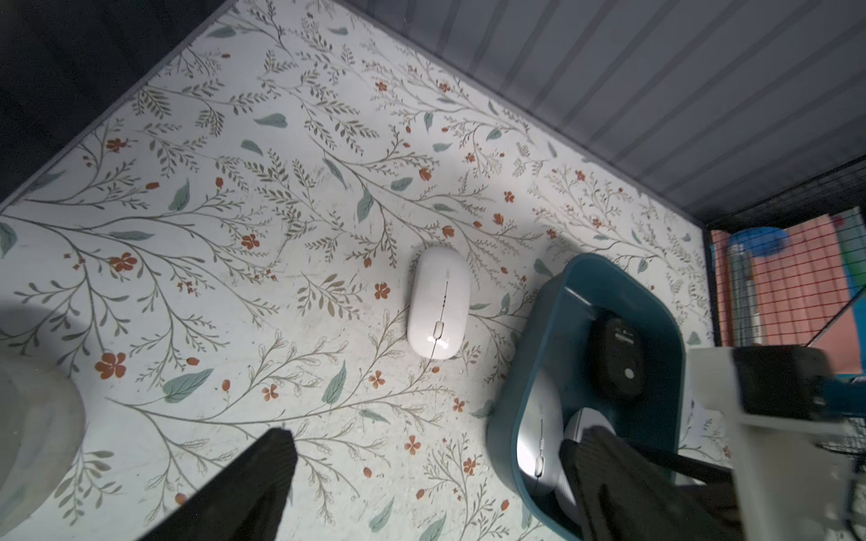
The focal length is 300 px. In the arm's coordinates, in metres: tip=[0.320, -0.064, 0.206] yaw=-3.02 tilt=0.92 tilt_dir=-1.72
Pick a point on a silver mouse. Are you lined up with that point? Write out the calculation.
Silver mouse: pixel (539, 434)
Where the gripper would land if lowered vertically: (360, 420)
Error right in the picture ≈ 0.161 m
Error up in the picture ≈ -0.012 m
Picture right, in the arm's axes = (cos(yaw), sin(yaw)) = (cos(-3.02), sin(-3.02)) = (-0.993, -0.121)
Picture up, in the arm's axes = (-sin(yaw), cos(yaw)) = (0.121, -0.993)
Move = error right × picture right + error up × picture up = 0.161 × (-0.993, -0.121) + (-0.012) × (0.121, -0.993) = (-0.161, -0.008) m
Target = tip + move = (0.320, -0.064) + (-0.161, -0.008) = (0.159, -0.072) m
Distance to move = √((-0.161)² + (-0.008)²) = 0.161 m
Lined up (within 0.02 m)? 0.161 ≥ 0.02, so no
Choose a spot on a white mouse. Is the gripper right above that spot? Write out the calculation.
White mouse: pixel (440, 290)
Where the gripper would land if lowered vertically: (360, 420)
Error right in the picture ≈ 0.063 m
Error up in the picture ≈ 0.108 m
Picture right, in the arm's axes = (cos(yaw), sin(yaw)) = (cos(-3.02), sin(-3.02)) = (-0.993, -0.121)
Picture up, in the arm's axes = (-sin(yaw), cos(yaw)) = (0.121, -0.993)
Move = error right × picture right + error up × picture up = 0.063 × (-0.993, -0.121) + 0.108 × (0.121, -0.993) = (-0.049, -0.115) m
Target = tip + move = (0.320, -0.064) + (-0.049, -0.115) = (0.271, -0.179) m
Distance to move = √((-0.049)² + (-0.115)²) = 0.125 m
Lined up (within 0.02 m)? 0.125 ≥ 0.02, so no
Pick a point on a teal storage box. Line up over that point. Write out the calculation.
Teal storage box: pixel (593, 284)
Where the gripper would land if lowered vertically: (360, 420)
Error right in the picture ≈ 0.253 m
Error up in the picture ≈ 0.133 m
Picture right, in the arm's axes = (cos(yaw), sin(yaw)) = (cos(-3.02), sin(-3.02)) = (-0.993, -0.121)
Picture up, in the arm's axes = (-sin(yaw), cos(yaw)) = (0.121, -0.993)
Move = error right × picture right + error up × picture up = 0.253 × (-0.993, -0.121) + 0.133 × (0.121, -0.993) = (-0.235, -0.163) m
Target = tip + move = (0.320, -0.064) + (-0.235, -0.163) = (0.085, -0.227) m
Distance to move = √((-0.235)² + (-0.163)²) = 0.286 m
Lined up to begin with (within 0.02 m)? 0.286 ≥ 0.02, so no
